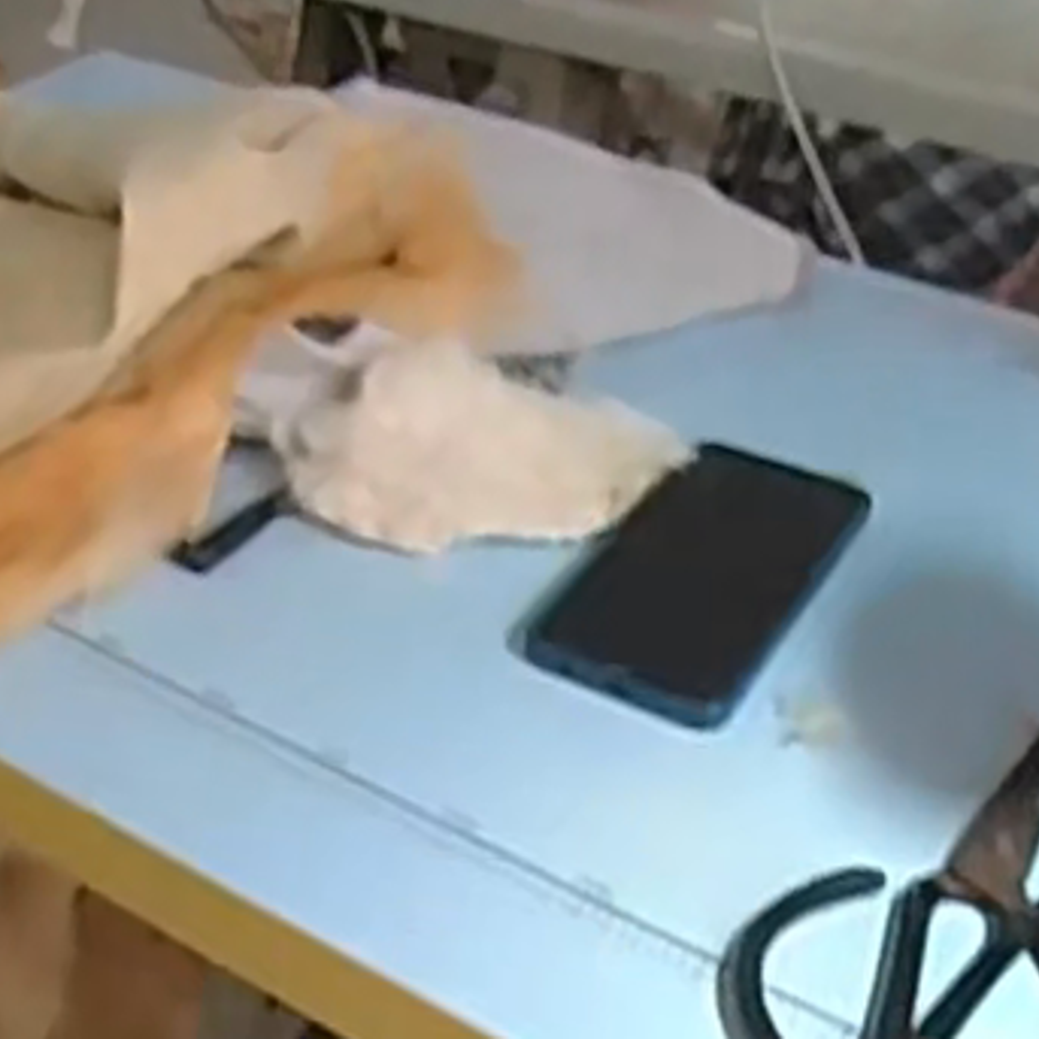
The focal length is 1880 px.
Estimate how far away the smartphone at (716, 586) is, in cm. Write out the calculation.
Edges: (773, 458), (606, 694)
True size parallel to the image plane: about 11.0 cm
Apparent size = sqrt((773 - 606)^2 + (694 - 458)^2) = 289 px
Distance from the camera = focal length * true size / apparent size = 1880 * 11.0 / 289 = 71.6 cm
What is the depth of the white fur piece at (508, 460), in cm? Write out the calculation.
Edges: (273, 434), (691, 452)
True size parallel to the image plane: about 17.0 cm
Apparent size = sqrt((691 - 273)^2 + (452 - 434)^2) = 418 px
Distance from the camera = focal length * true size / apparent size = 1880 * 17.0 / 418 = 76.5 cm
